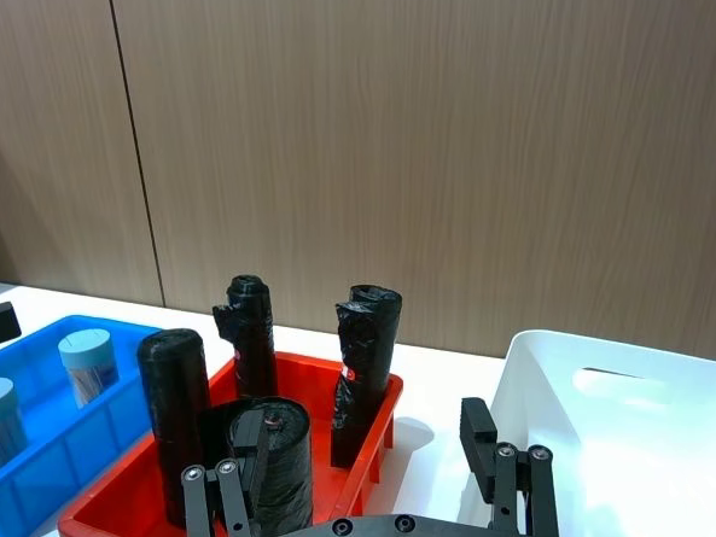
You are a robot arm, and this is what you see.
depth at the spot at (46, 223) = 0.775 meters
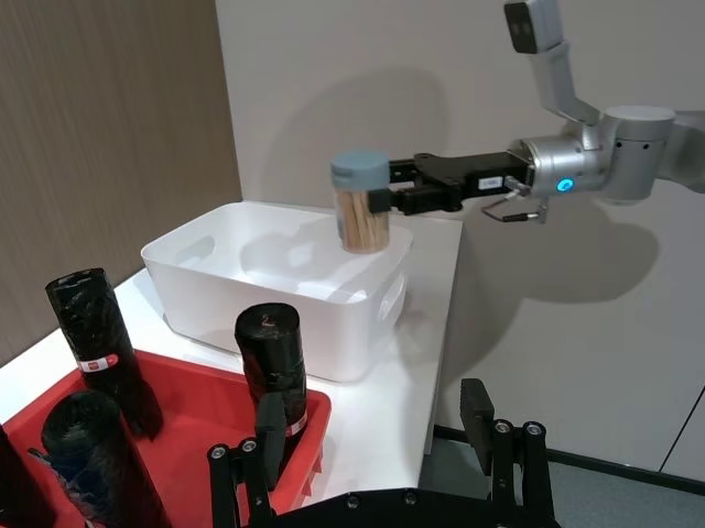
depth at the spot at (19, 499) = 0.311 meters
